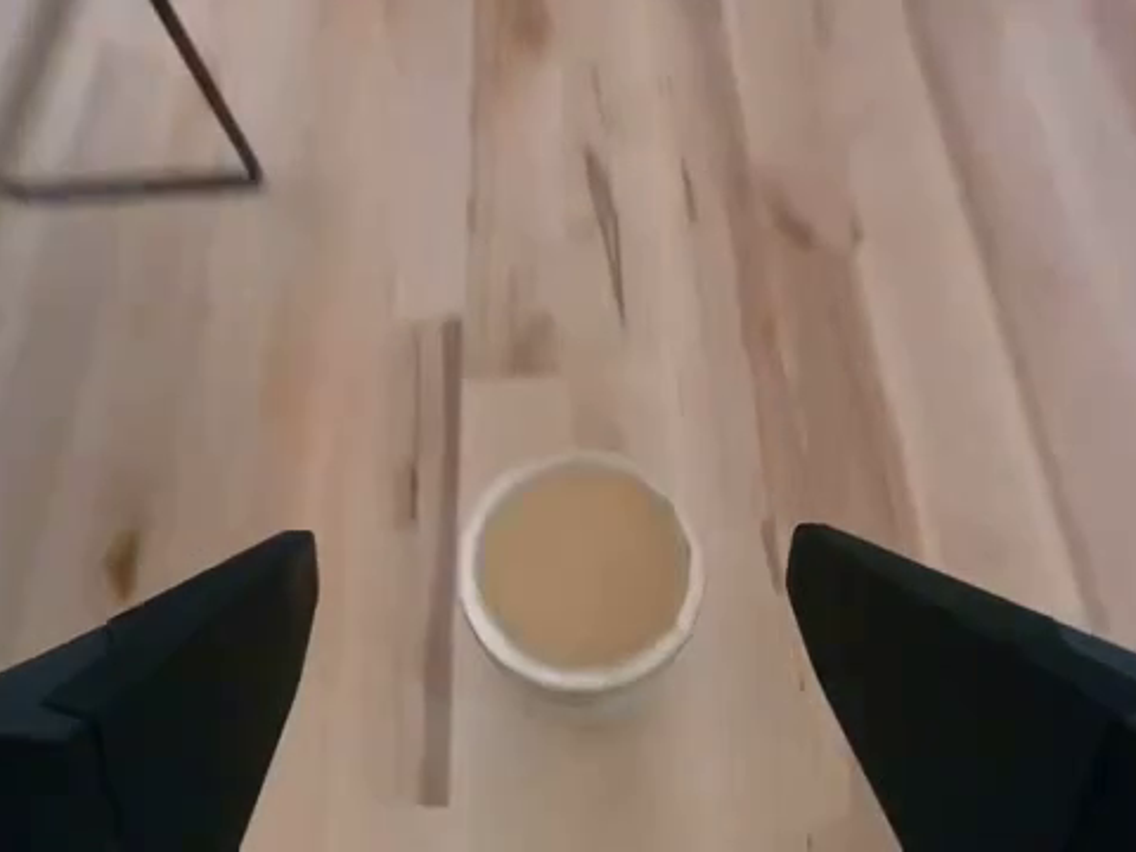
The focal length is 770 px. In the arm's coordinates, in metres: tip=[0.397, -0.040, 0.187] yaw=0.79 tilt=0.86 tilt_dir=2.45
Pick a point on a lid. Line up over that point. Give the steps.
Lid: at (583, 576)
Going straight down, the gripper lands at: (568, 671)
Gap right in the image ≈ 0.005 m
Gap up in the image ≈ 0.022 m
Image right, in the arm's axes = (cos(yaw), sin(yaw)) = (cos(0.79), sin(0.79)) = (0.704, 0.710)
Image up, in the arm's axes = (-sin(yaw), cos(yaw)) = (-0.710, 0.704)
Move = gap right · image right + gap up · image up = 0.005 · (0.704, 0.710) + 0.022 · (-0.710, 0.704) = (-0.012, 0.019) m
New position = tip + move = (0.397, -0.040) + (-0.012, 0.019) = (0.385, -0.021) m
Length of the move = √((-0.012)² + 0.019²) = 0.022 m
Already lined up (within 0.02 m)? 0.022 ≥ 0.02, so no
